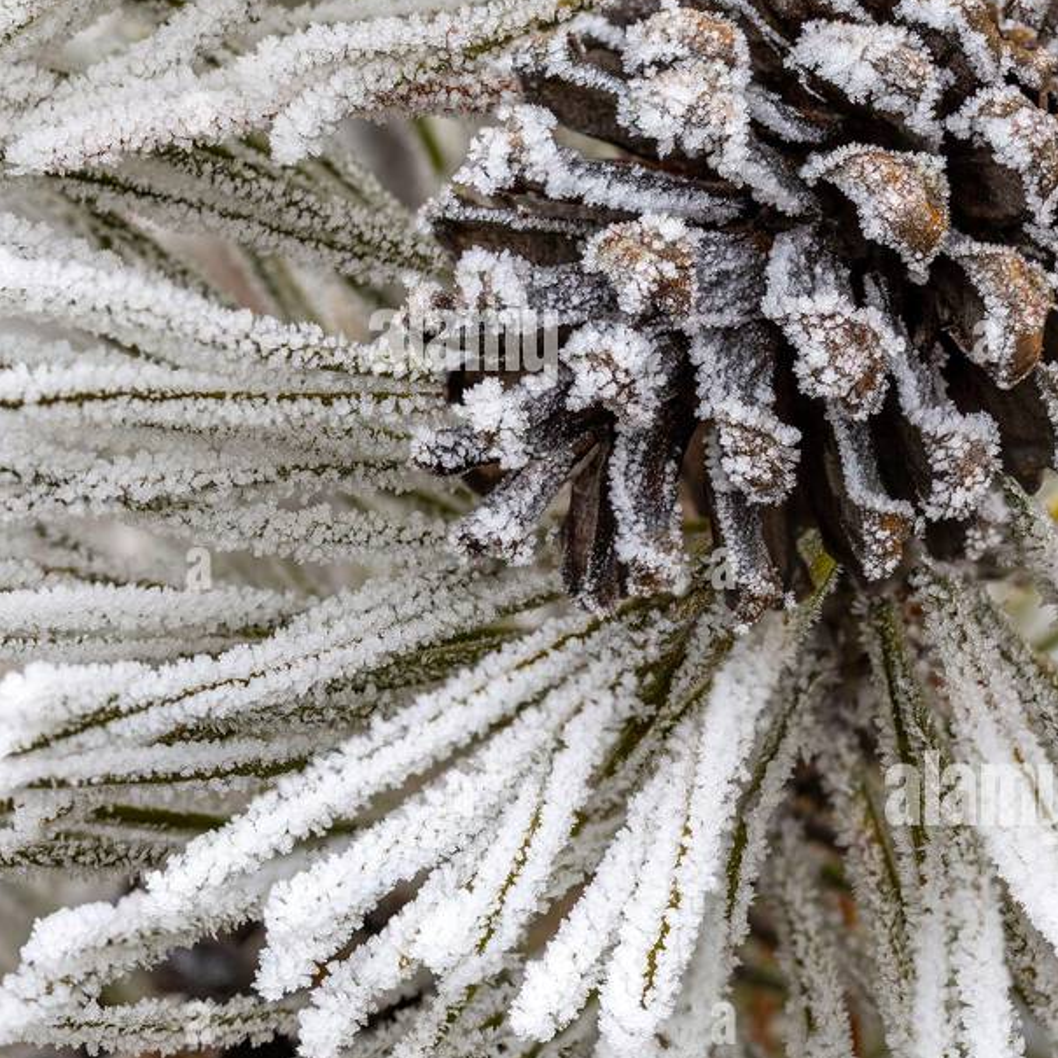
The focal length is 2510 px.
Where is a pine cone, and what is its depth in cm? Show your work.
Pixel: (773, 271)
Endpoints: (487, 551), (1025, 34)
Apparent size = sqrt((1025 - 487)^2 + (551 - 34)^2) = 746 px
True size ≈ 5.2 cm
Distance from the camera = focal length * true size / apparent size = 2510 * 5.2 / 746 = 17.5 cm
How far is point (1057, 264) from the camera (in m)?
0.174
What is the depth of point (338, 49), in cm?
17.9
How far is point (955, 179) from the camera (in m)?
0.174
